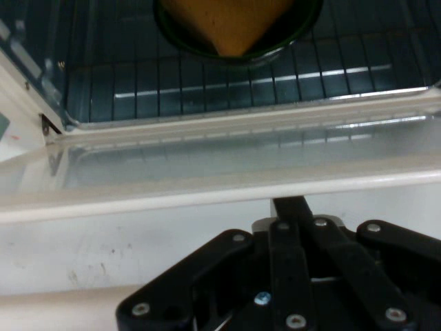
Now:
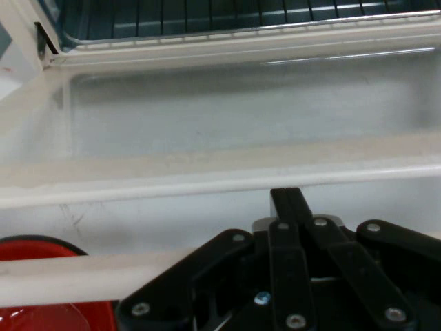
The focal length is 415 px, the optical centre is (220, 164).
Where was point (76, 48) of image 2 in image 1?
[78, 127]
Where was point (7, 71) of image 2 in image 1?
[14, 140]
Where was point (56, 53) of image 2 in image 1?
[59, 132]
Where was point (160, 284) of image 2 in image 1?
on the gripper
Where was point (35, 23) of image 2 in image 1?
[39, 115]
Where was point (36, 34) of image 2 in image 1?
[40, 122]
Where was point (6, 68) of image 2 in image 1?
[13, 137]
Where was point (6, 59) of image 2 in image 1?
[12, 129]
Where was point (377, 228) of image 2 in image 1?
on the gripper
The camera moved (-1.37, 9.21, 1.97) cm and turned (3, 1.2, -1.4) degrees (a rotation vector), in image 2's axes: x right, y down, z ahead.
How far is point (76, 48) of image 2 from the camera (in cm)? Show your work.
Match in image 1: (78, 127)
Lens distortion: small
Without the rotation = (78, 127) rotated by (-3, -1.2, 1.4) degrees = (69, 145)
Parallax in y = 145 - 48 = 97 px
Pixels from centre = 145 - 164 = -19 px
Depth = (focal length * move down - pixels from centre * move ahead) / parallax = (415 * 9.21 - (-19) * 1.97) / 97 = (3822.15 - (-37.43)) / 97 = 3859.58 / 97 = 39.8 cm
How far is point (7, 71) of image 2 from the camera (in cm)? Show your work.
Match in image 1: (14, 140)
Lens distortion: small
Without the rotation = (14, 140) rotated by (-3, -1.2, 1.4) degrees = (4, 156)
Parallax in y = 156 - 71 = 85 px
Pixels from centre = 156 - 164 = -8 px
Depth = (focal length * move down - pixels from centre * move ahead) / parallax = (415 * 9.21 - (-8) * 1.97) / 85 = (3822.15 - (-15.76)) / 85 = 3837.91 / 85 = 45.2 cm
